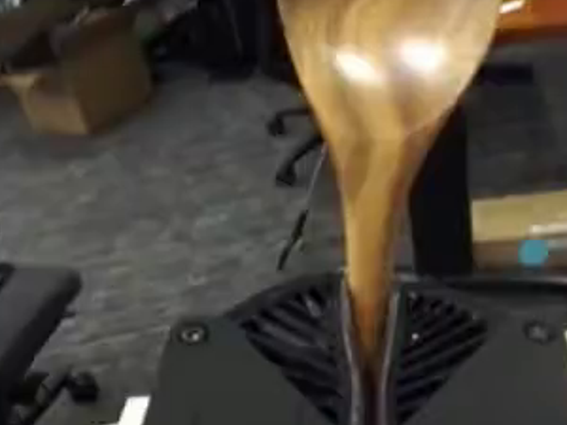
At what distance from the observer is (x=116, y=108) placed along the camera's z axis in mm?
3137

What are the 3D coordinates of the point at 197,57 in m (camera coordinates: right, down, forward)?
(-0.428, -0.787, 3.592)

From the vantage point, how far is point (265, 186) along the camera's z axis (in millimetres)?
2445

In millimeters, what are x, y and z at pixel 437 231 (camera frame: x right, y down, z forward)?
(368, 45, 1622)

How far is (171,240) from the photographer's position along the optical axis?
2.26 metres

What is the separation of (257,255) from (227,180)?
505mm

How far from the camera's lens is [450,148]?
148.0 centimetres

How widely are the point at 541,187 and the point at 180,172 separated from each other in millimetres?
1302

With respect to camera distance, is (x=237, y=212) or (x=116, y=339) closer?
(x=116, y=339)

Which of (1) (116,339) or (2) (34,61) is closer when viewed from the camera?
(1) (116,339)

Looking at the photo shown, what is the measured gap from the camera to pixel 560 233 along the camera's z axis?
67.80 inches

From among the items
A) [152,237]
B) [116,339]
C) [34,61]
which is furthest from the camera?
[34,61]

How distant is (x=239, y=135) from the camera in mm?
2809

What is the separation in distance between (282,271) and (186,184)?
0.69m

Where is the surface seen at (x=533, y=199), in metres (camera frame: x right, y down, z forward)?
(0.696, -0.037, 1.864)

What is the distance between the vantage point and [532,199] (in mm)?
1866

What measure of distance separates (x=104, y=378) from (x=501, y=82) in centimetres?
189.6

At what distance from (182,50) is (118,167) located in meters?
1.13

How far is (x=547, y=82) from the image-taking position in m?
2.68

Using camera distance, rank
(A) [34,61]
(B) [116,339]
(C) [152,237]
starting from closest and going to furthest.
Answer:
(B) [116,339]
(C) [152,237]
(A) [34,61]

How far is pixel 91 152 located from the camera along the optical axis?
9.574 feet

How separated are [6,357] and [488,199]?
146.0cm

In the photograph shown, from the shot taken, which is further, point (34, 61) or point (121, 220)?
point (34, 61)
